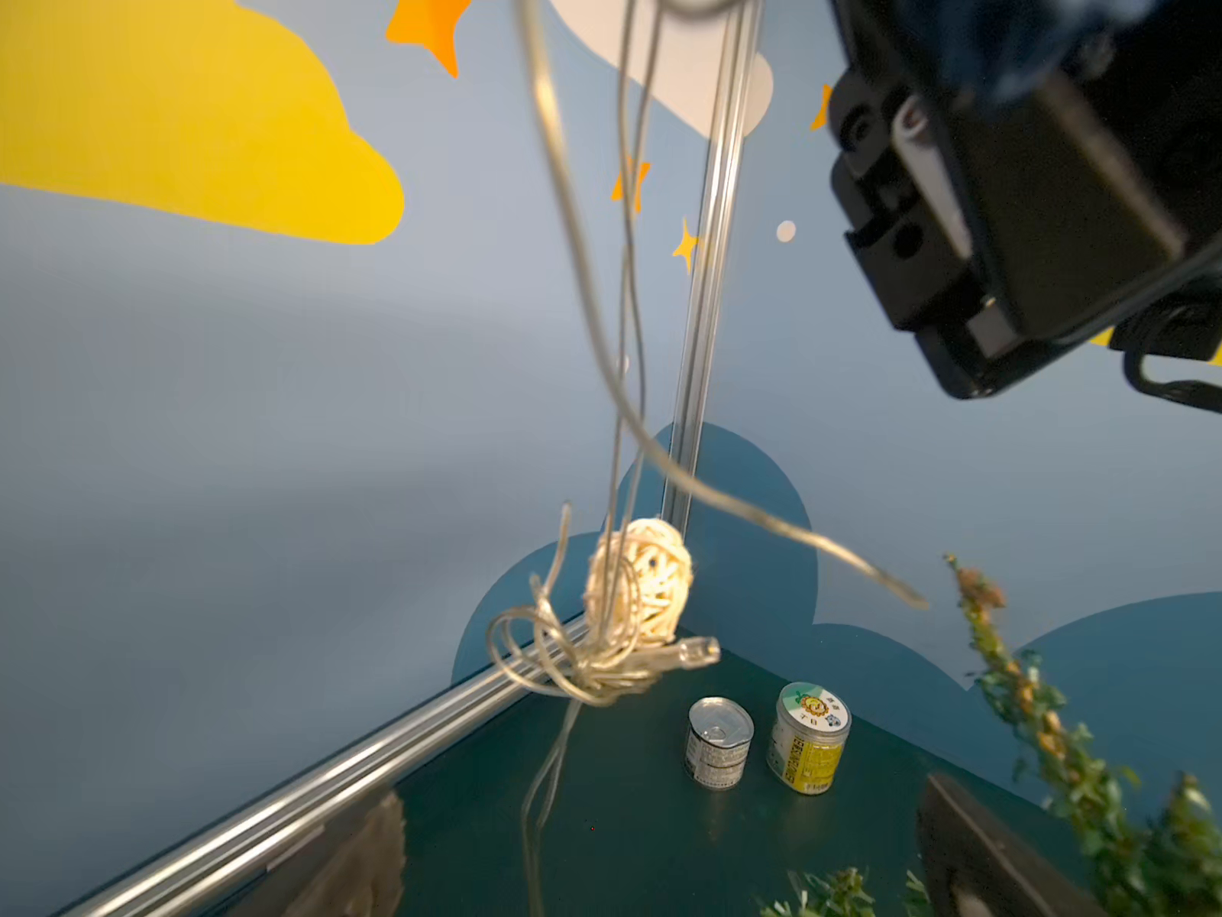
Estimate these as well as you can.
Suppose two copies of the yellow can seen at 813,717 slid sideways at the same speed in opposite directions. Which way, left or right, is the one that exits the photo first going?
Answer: Right.
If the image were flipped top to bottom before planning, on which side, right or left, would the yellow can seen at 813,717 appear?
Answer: Right.
